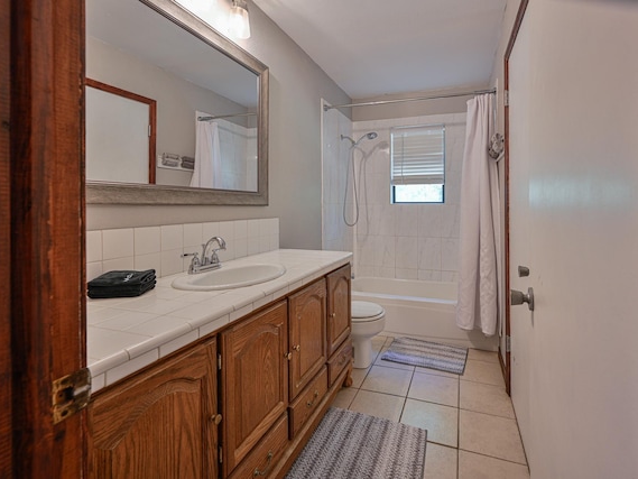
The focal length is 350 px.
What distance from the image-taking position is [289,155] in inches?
100

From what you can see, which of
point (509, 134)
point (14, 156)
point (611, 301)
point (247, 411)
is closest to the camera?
point (14, 156)

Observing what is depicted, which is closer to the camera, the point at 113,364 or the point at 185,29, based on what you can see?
the point at 113,364

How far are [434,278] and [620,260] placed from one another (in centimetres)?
339

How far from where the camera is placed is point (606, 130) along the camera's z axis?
51 cm

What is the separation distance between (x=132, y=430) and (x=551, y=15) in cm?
139

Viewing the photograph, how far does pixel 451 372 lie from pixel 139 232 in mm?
2195

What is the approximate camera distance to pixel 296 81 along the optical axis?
2.64 meters

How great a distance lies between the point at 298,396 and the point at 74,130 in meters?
1.40

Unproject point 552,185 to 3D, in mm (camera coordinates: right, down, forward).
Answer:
(554, -128, 836)

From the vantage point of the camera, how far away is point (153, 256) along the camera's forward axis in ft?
4.85

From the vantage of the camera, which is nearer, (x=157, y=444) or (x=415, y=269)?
(x=157, y=444)

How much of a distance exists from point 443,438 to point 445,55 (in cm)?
274

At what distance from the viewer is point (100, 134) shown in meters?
1.28

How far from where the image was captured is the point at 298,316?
59.5 inches

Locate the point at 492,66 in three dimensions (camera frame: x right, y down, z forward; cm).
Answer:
(149, -148, 301)

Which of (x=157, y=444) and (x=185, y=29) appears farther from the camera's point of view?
(x=185, y=29)

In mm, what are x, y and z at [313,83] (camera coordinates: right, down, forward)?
(-47, -1298, 2930)

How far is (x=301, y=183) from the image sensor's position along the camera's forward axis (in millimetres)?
2722

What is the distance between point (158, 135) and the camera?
4.98 ft

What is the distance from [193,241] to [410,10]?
1930mm

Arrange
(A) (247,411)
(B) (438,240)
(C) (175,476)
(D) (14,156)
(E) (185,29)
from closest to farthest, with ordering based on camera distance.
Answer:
(D) (14,156) < (C) (175,476) < (A) (247,411) < (E) (185,29) < (B) (438,240)

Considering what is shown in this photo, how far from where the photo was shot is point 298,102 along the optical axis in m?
2.67
